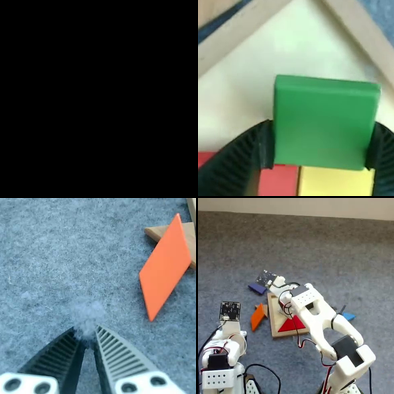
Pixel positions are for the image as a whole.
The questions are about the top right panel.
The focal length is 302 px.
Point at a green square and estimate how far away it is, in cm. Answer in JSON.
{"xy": [326, 114], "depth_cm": 10.5}
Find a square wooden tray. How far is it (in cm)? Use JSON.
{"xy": [363, 36], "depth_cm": 12.0}
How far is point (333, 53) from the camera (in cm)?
12.5
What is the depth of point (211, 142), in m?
0.126
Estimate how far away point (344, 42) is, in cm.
12.4
